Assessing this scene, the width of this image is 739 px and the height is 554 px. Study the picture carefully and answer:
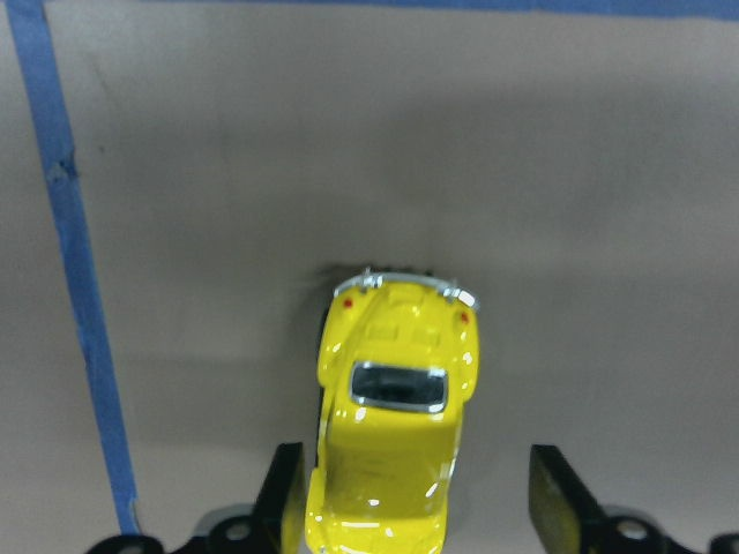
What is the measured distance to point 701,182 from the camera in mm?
177

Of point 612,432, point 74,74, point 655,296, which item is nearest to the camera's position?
point 74,74

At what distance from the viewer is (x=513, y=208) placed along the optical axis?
181 millimetres

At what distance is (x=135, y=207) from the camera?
18.4 cm

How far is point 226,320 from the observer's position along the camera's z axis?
0.198 meters

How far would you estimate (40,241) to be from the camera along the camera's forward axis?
0.619 feet

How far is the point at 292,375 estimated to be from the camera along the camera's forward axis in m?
0.206

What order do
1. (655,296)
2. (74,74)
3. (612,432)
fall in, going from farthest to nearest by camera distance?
1. (612,432)
2. (655,296)
3. (74,74)

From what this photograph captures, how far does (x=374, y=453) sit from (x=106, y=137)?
0.443ft

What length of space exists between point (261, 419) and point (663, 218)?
0.543ft

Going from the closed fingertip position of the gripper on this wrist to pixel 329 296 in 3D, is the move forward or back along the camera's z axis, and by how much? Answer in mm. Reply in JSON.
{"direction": "forward", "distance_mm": 33}

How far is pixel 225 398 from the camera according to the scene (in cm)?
20.9

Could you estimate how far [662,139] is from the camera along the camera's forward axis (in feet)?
0.566

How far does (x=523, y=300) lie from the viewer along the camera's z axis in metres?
0.192

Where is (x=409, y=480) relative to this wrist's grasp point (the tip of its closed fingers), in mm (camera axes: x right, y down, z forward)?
(-1, 8, 13)

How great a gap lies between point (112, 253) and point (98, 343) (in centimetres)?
3.7

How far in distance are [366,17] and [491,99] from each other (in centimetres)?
4.6

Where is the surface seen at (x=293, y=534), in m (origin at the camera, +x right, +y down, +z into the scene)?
(-0.019, 0.062, 0.127)

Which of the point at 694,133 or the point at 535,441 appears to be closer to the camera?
the point at 694,133

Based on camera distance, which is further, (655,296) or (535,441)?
(535,441)

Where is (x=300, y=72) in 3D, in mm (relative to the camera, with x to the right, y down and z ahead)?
(-23, -64, 168)

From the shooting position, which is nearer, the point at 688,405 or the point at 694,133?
the point at 694,133

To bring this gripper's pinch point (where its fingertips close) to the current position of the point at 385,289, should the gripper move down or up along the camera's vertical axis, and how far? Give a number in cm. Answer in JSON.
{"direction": "up", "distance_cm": 5.4}

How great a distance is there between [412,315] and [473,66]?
80mm

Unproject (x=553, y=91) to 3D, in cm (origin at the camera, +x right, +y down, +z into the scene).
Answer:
(5.6, -5.8, 16.8)

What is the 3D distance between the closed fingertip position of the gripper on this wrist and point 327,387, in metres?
0.037

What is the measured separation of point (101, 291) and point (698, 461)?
0.794 ft
